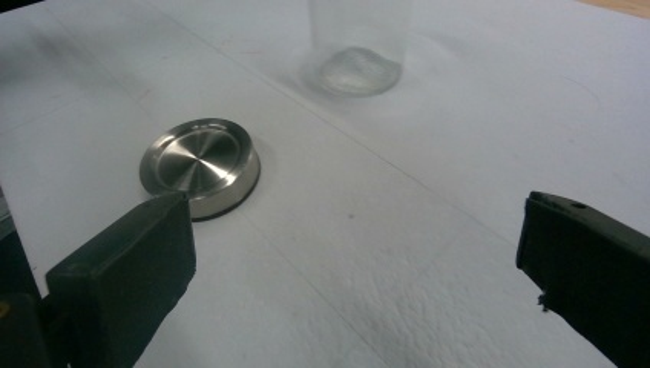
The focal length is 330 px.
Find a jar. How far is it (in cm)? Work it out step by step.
Position in the image: (361, 46)
Edge pixels: (313, 48), (405, 48)
Size in pixels = 405 - 313 = 92 px
Real size ≈ 7.1 cm
Depth = focal length · real size / size in pixels = 330 · 7.1 / 92 = 25.5 cm
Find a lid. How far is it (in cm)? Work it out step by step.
Position in the image: (200, 163)
Edge pixels: (150, 194), (252, 143)
Size in pixels = √((252 - 150)² + (194 - 143)²) = 114 px
Real size ≈ 6.7 cm
Depth = focal length · real size / size in pixels = 330 · 6.7 / 114 = 19.4 cm
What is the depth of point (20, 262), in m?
0.191
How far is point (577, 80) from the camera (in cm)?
26.0
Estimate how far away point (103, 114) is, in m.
0.273
